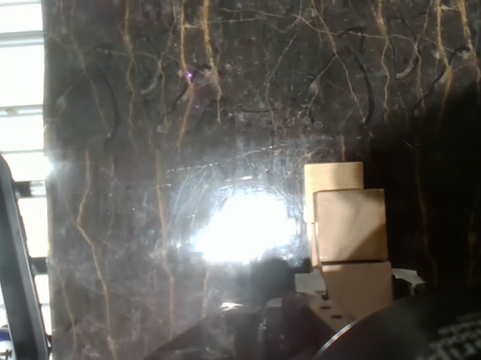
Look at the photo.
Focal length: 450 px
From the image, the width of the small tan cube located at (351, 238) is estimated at 3.0 cm.
